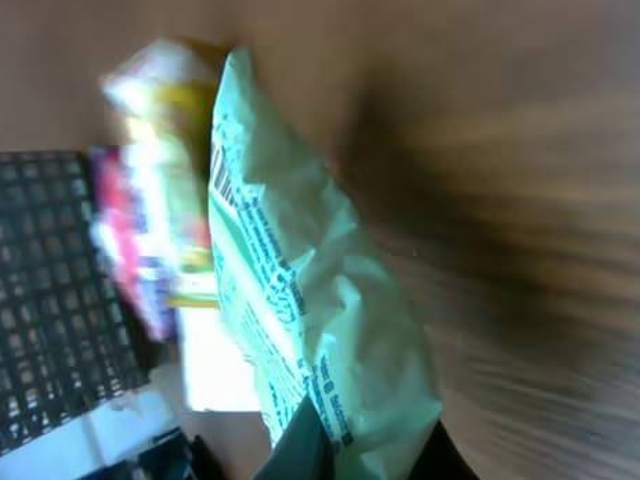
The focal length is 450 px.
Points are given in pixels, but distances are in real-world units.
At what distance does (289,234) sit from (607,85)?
7.2 cm

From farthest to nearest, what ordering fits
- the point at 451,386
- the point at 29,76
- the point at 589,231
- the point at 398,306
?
1. the point at 29,76
2. the point at 451,386
3. the point at 589,231
4. the point at 398,306

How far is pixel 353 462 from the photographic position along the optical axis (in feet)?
0.217

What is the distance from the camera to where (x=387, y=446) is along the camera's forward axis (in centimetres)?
6.6

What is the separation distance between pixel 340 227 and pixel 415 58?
73 millimetres

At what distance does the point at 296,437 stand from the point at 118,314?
65.8 centimetres

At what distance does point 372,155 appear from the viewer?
16.0 cm

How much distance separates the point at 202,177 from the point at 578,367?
0.165 meters

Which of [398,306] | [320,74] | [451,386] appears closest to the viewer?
[398,306]

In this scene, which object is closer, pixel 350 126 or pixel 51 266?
pixel 350 126

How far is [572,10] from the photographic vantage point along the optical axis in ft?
0.294

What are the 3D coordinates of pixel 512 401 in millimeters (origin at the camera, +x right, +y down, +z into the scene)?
(59, 49, 131)

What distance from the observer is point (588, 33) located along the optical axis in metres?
0.088

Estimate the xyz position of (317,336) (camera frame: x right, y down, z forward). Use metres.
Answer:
(0.000, 0.016, 0.075)

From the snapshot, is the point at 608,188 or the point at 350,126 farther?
the point at 350,126

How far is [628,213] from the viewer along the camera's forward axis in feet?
0.294

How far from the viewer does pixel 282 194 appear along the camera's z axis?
8.8 centimetres

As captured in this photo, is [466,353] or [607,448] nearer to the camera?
[607,448]

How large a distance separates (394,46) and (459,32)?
0.086 ft

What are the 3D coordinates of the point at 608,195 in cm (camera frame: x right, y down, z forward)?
(6.4, -1.0, 9.2)

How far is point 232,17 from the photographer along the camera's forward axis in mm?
226

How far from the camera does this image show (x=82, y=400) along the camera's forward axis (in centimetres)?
63.6

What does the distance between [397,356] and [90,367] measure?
0.669 meters
